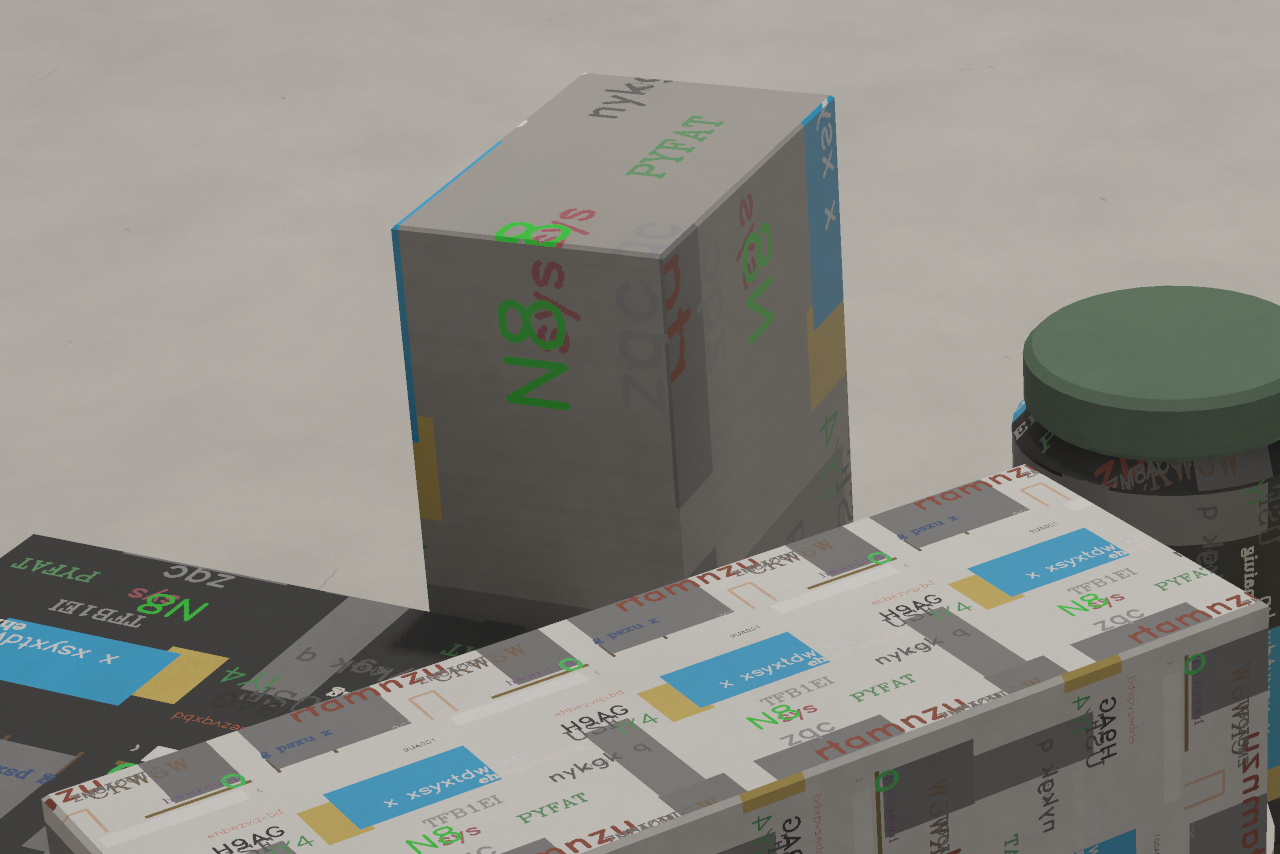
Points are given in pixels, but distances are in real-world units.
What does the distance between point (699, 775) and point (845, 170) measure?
78.2 centimetres

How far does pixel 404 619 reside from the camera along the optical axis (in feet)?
2.69

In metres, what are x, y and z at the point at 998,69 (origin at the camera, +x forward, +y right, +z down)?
(1.341, 0.130, -0.130)

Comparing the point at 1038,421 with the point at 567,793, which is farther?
the point at 1038,421

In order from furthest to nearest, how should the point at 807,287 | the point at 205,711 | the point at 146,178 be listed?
the point at 146,178, the point at 807,287, the point at 205,711

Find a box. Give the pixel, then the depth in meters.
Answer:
(626, 347), 0.774 meters

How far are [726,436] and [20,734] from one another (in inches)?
6.49

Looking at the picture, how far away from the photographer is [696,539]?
797mm

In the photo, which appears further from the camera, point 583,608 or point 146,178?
point 146,178

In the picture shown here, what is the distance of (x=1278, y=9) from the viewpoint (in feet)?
4.53

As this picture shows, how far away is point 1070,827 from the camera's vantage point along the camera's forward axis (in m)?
0.52

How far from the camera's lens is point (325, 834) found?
1.592ft

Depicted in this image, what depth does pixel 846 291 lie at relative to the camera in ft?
3.83

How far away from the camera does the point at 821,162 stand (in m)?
0.84

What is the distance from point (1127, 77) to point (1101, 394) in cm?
54.0

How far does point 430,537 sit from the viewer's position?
0.82 meters

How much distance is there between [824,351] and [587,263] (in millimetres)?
103

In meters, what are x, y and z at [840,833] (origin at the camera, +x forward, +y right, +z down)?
(0.498, 0.027, 0.055)
